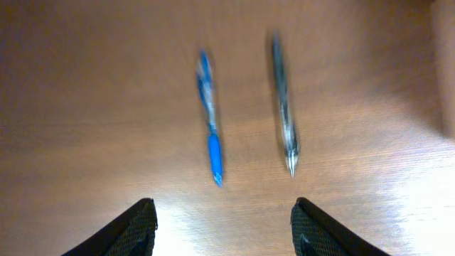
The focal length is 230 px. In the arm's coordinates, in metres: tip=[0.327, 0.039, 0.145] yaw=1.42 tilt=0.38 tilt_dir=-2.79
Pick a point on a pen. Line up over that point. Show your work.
Pen: pixel (204, 70)
Going straight down, the gripper lands at: (253, 142)
Gap right in the picture ≈ -0.054 m
Gap up in the picture ≈ 0.075 m
Picture right, in the arm's axes = (cos(yaw), sin(yaw)) = (cos(1.42), sin(1.42)) = (0.150, 0.989)
Picture up, in the arm's axes = (-sin(yaw), cos(yaw)) = (-0.989, 0.150)
Move = gap right × picture right + gap up × picture up = -0.054 × (0.150, 0.989) + 0.075 × (-0.989, 0.150) = (-0.082, -0.042) m
New position = tip + move = (0.327, 0.039) + (-0.082, -0.042) = (0.245, -0.003) m
Distance to move = √((-0.082)² + (-0.042)²) = 0.092 m
Lined up before moving (within 0.02 m)? 0.092 ≥ 0.02, so no
